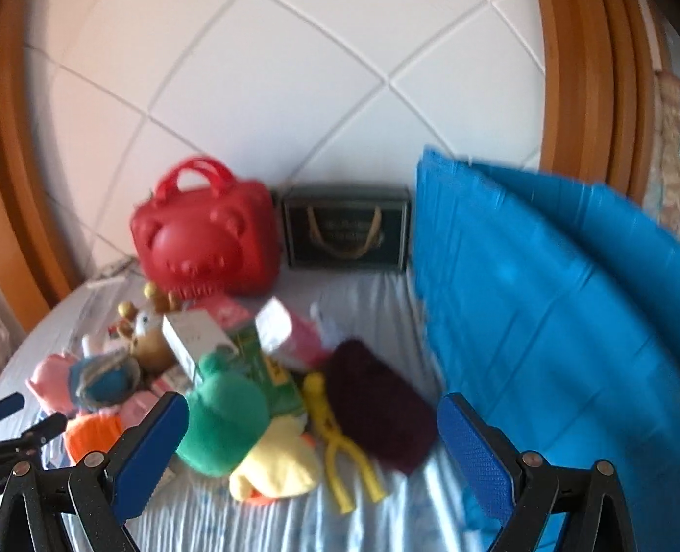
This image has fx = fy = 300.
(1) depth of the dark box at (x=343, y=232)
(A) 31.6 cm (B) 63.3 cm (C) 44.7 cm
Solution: B
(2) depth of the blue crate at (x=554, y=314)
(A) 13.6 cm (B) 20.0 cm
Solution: A
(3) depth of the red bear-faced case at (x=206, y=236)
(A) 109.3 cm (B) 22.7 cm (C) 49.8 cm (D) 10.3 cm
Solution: C
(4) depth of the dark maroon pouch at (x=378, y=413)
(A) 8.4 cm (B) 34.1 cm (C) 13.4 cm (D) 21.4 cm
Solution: B
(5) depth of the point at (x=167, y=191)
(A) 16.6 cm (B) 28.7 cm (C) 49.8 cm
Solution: C
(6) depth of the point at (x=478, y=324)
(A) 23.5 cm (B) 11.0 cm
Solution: A
